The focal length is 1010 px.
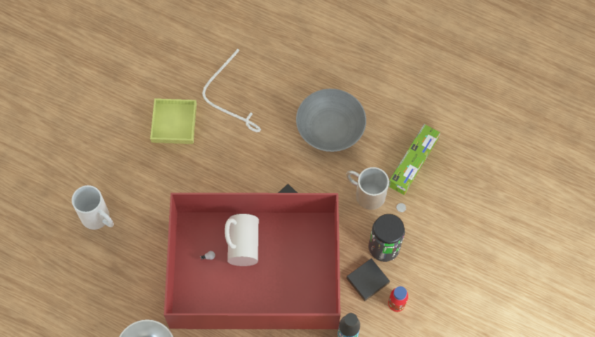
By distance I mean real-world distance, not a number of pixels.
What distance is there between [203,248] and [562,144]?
954mm

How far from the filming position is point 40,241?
2472mm

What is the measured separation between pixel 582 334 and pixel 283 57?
1.037 metres

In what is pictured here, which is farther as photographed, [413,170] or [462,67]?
[462,67]

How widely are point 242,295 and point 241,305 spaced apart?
24 millimetres

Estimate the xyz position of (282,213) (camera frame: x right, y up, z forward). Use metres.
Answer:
(-0.038, -0.113, 2.503)

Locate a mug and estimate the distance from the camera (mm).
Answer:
(370, 187), 2533 mm

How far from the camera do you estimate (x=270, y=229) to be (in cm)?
248.6

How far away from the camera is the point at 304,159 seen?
8.424 ft

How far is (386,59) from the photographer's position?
2688mm

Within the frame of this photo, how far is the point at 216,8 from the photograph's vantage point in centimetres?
274.9

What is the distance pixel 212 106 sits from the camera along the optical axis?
8.605 feet

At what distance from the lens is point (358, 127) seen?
257.8 centimetres

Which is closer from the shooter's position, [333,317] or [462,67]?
[333,317]

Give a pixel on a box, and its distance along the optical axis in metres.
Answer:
[414,159], 2.526 metres

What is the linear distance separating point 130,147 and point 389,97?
687mm

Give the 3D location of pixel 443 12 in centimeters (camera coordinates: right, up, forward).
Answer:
(40.0, 42.7, 274.9)

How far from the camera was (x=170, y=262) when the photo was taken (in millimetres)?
2370

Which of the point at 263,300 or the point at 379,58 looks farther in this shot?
the point at 379,58
